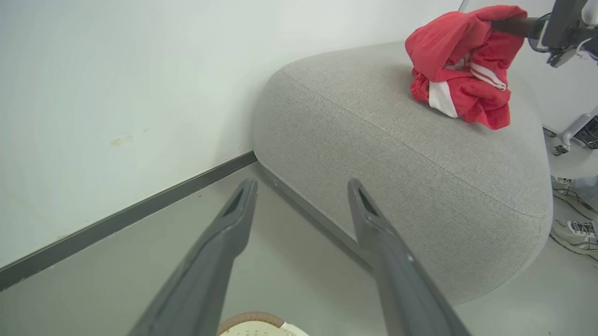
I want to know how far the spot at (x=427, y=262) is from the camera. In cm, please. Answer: approx. 37.2 centimeters
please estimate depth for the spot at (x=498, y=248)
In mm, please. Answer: approx. 309 millimeters
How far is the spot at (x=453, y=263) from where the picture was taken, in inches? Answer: approx. 13.6 inches
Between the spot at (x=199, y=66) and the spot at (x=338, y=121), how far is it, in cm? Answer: approx. 26.6 centimeters
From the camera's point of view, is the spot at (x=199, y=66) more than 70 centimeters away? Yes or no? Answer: no
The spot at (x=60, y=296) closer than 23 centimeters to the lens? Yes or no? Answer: no
